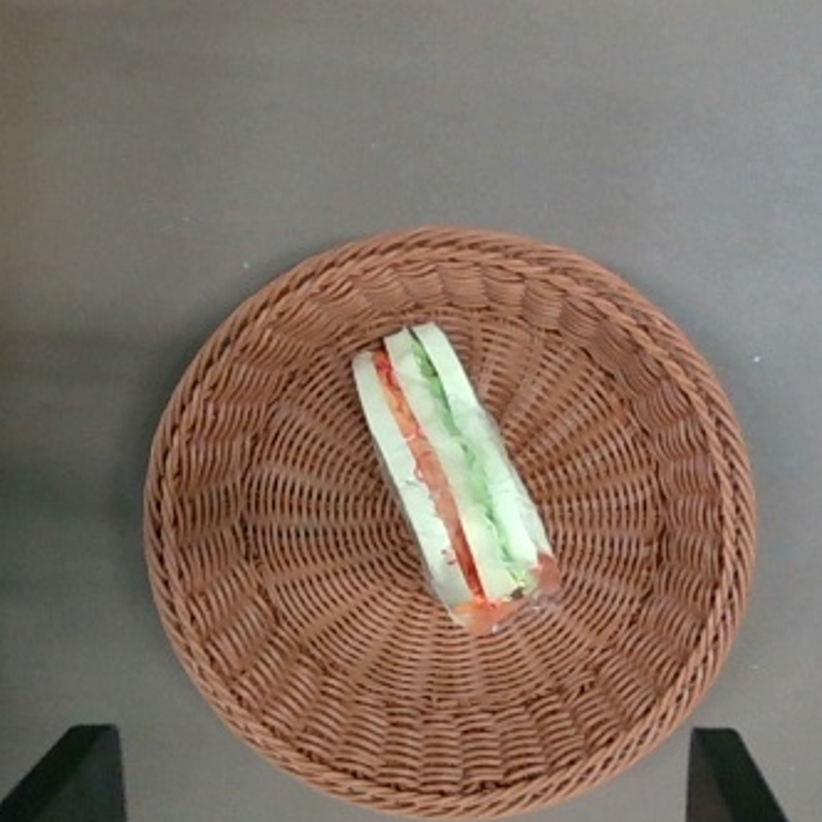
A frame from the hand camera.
(1) Left or right: which direction should I push the basket at <258, 568> to widen its gap from the photo's centre line?
Solution: Left
(2) If the robot turned its wrist camera as little as possible so that the basket at <258, 568> ended up dead centre, would it turn left or right?
Solution: Left
